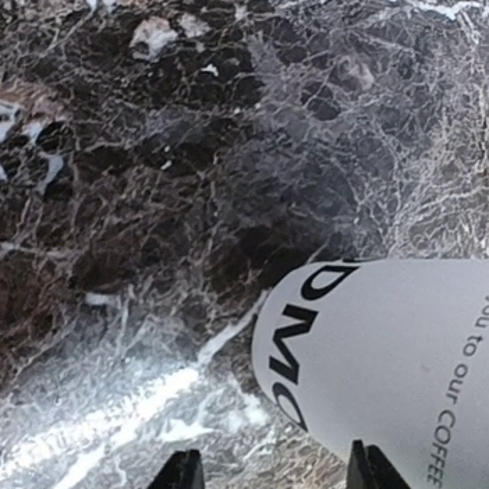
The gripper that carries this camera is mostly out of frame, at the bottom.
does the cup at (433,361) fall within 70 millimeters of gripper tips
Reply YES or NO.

YES

